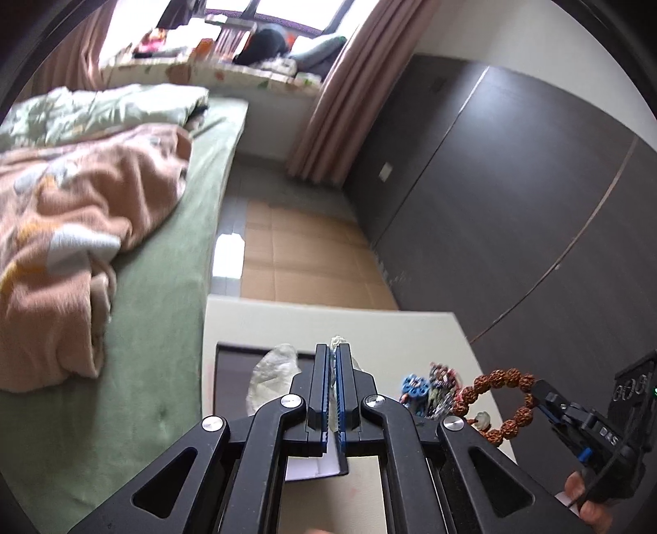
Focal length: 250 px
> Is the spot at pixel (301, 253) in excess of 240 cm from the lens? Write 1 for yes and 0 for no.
0
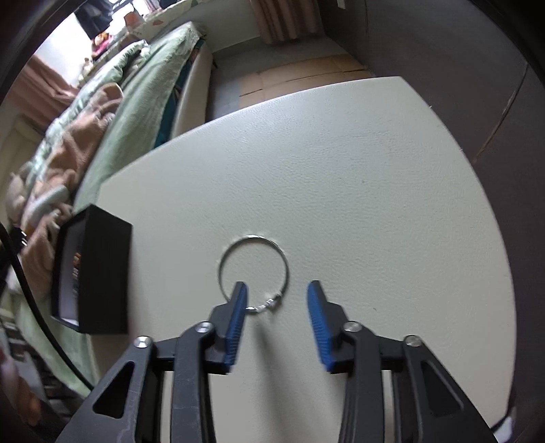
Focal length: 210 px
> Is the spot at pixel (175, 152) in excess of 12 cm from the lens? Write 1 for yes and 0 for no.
1
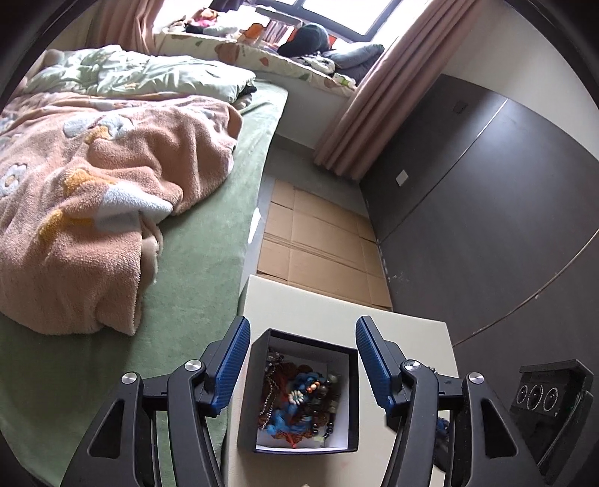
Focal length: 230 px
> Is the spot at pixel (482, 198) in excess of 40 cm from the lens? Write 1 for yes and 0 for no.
1
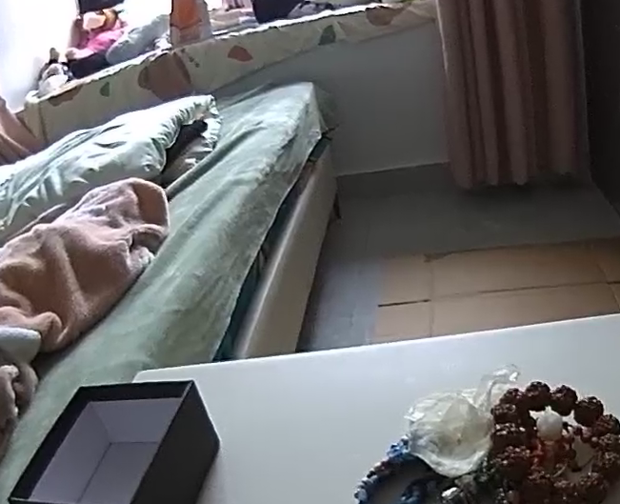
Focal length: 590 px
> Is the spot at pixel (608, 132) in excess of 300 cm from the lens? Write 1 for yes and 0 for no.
0
